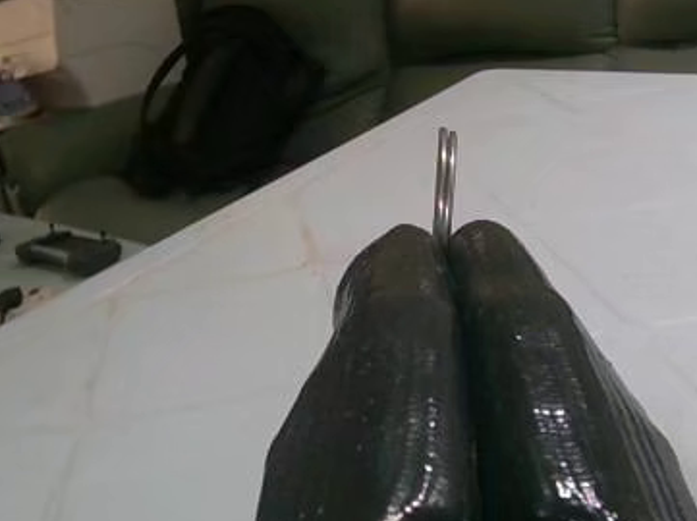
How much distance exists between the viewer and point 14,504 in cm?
26.9

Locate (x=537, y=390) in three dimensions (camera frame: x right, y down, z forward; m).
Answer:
(0.016, 0.011, 0.064)

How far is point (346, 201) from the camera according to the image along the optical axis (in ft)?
1.559

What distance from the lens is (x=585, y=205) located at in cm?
40.4

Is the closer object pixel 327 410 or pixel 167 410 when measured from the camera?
pixel 327 410

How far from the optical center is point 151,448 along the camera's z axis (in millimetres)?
282

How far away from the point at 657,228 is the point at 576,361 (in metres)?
0.327

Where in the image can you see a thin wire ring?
[445,180]

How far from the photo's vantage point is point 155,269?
1.424ft

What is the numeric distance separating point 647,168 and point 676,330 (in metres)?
0.175

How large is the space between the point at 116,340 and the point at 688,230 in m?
0.271

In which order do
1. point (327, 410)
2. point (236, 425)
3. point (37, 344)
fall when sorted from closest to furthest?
point (327, 410)
point (236, 425)
point (37, 344)

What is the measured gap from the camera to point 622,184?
1.384 feet

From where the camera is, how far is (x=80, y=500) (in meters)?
0.264

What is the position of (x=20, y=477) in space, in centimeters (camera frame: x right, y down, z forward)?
(-11.5, 7.6, 28.3)

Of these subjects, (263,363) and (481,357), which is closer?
(481,357)

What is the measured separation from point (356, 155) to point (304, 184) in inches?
2.27

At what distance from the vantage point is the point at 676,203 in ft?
1.268
